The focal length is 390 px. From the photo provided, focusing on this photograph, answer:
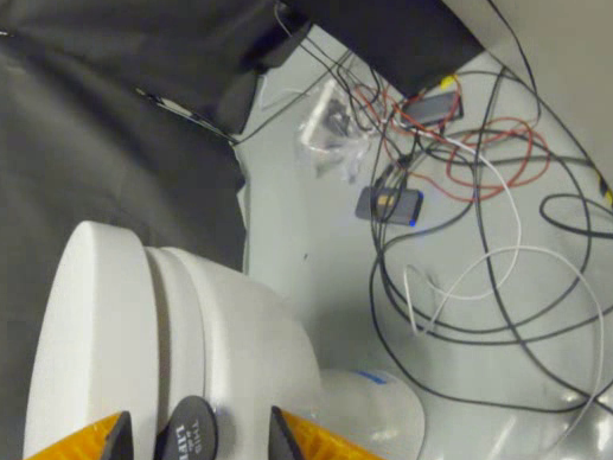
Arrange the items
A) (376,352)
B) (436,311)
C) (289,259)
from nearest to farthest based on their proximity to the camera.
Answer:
(436,311), (376,352), (289,259)

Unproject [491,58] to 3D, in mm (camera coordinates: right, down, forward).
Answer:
(281, -279, 456)

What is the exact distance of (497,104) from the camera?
1.417 feet

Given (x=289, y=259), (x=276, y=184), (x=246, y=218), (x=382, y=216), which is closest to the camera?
(x=382, y=216)

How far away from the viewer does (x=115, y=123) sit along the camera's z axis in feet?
2.61

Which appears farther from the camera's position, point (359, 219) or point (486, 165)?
point (359, 219)

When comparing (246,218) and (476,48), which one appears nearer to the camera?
(476,48)

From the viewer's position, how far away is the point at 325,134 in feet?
2.19

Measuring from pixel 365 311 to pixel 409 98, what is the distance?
35.6cm

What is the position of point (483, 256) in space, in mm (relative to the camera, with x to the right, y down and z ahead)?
(194, 27, 392)

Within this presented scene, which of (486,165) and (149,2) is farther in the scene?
(149,2)

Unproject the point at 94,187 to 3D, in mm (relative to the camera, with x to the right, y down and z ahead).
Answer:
(-430, -111, 714)

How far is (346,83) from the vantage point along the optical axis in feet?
2.22

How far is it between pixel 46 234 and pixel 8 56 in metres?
0.52

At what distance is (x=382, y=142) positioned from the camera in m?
0.57

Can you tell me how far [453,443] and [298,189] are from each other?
0.54 m

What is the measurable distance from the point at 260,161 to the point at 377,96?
0.36 metres

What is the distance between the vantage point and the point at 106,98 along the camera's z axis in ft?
2.60

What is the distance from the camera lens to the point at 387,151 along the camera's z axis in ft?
1.83

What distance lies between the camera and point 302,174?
2.380 ft

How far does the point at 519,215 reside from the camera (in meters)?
0.38

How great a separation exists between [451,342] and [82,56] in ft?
3.27

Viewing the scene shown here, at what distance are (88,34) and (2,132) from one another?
0.36 m
